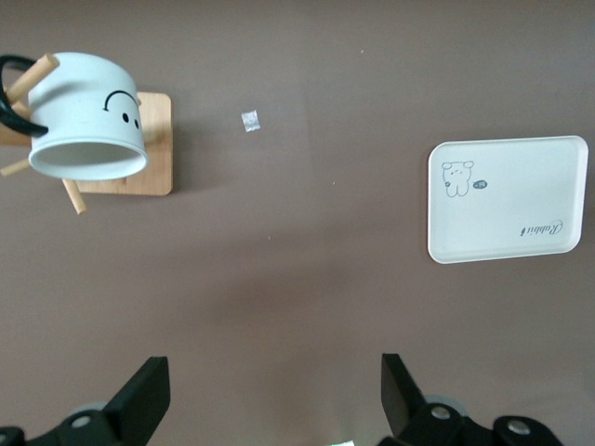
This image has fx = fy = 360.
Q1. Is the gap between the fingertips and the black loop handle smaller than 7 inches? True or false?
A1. false

